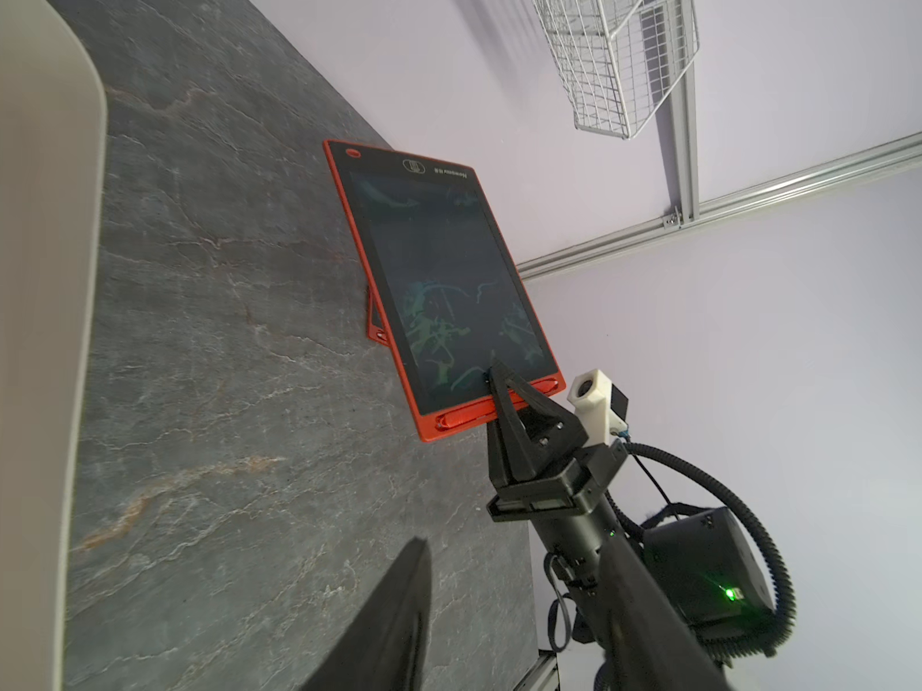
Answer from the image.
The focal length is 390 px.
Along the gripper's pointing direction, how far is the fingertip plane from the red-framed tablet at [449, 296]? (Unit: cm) The along-axis distance from the fingertips to the red-framed tablet at [449, 296] works out to 21.0 cm.
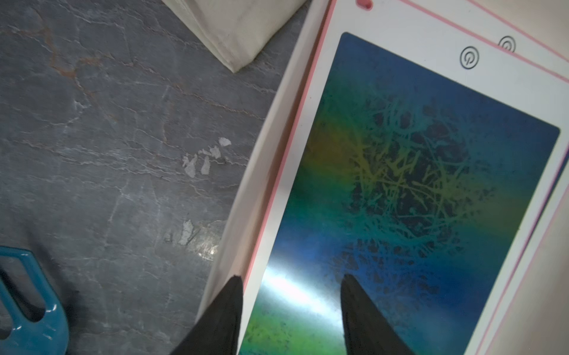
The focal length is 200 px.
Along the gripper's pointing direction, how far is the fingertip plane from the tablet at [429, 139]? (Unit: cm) The along-axis distance from the fingertips to the tablet at [429, 139] works out to 6.4 cm.
